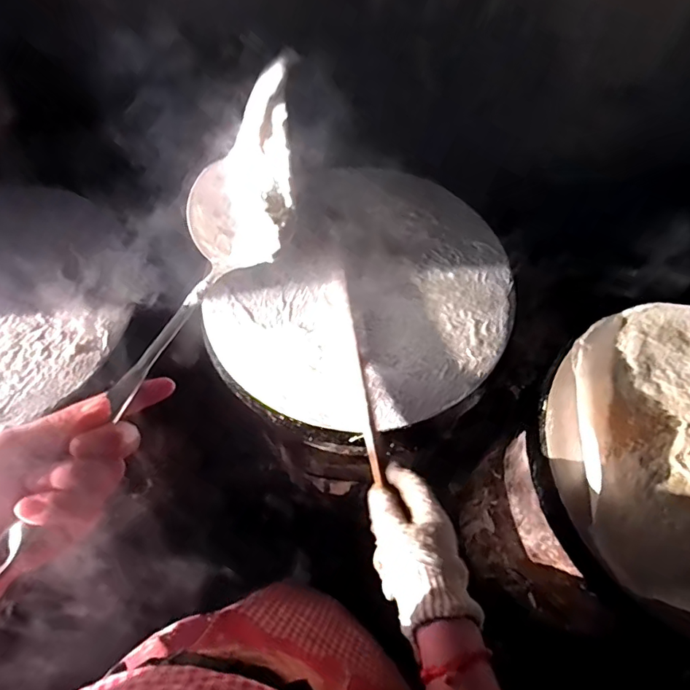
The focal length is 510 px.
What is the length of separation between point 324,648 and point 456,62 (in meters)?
1.100

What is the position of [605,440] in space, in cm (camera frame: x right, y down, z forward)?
(28.4, 10.4, 55.3)

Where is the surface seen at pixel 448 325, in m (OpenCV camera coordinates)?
(0.126, -0.024, 0.620)

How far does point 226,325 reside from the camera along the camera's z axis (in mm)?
620

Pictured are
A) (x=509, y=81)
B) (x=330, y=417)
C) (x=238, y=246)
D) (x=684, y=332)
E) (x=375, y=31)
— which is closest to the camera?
(x=238, y=246)

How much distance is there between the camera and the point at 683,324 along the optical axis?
25.28 inches

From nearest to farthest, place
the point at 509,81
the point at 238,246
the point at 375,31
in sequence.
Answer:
the point at 238,246 < the point at 375,31 < the point at 509,81

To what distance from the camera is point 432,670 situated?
0.381m

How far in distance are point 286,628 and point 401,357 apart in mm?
335

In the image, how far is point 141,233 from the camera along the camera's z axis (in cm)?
52.4

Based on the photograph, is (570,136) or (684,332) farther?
(570,136)

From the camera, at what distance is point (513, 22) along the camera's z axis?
1.030 metres

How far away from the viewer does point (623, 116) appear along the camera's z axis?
1231 mm

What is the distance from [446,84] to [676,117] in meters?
0.599

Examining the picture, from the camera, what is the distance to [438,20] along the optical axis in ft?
3.289

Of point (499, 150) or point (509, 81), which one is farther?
point (499, 150)

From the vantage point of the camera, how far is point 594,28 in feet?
3.495

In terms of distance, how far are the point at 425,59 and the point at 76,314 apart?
0.861 metres

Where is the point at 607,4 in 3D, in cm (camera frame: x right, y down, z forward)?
(53.2, -69.0, 102.7)

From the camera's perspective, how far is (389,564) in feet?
1.482

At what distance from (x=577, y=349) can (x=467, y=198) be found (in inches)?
32.95

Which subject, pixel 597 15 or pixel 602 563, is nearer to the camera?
pixel 602 563

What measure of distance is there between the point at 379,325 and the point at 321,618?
1.213ft
